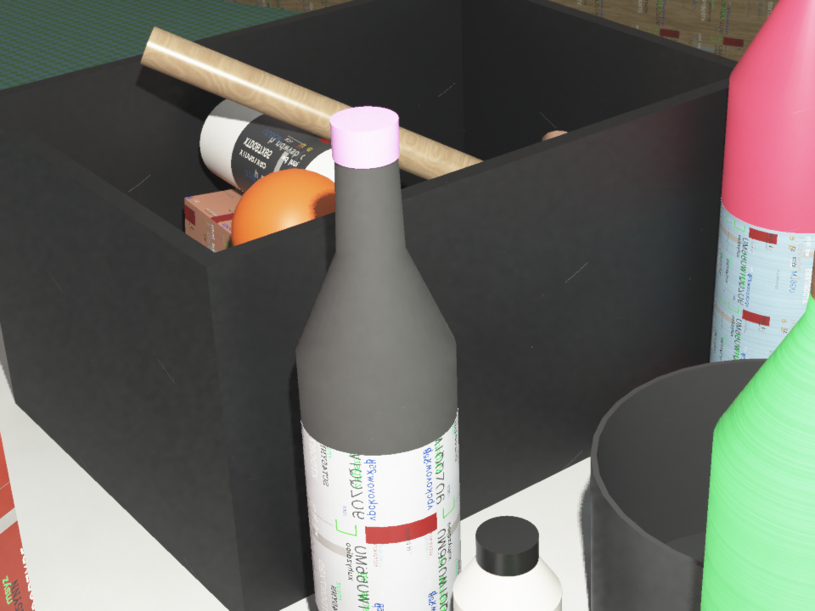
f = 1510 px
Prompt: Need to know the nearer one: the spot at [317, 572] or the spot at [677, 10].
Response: The spot at [317, 572].

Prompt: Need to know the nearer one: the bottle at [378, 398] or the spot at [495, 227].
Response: The bottle at [378, 398].

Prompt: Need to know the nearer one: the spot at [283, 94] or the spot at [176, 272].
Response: The spot at [176, 272].

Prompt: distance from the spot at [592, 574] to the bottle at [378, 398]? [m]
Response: Around 0.175 metres.

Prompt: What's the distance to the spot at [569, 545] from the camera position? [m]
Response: Around 0.876 metres.

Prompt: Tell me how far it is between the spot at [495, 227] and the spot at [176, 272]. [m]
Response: Around 0.183 metres.

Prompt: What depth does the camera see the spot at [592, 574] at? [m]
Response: Around 0.780 metres.

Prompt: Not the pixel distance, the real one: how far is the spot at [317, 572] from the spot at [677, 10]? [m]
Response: Around 3.150 metres.

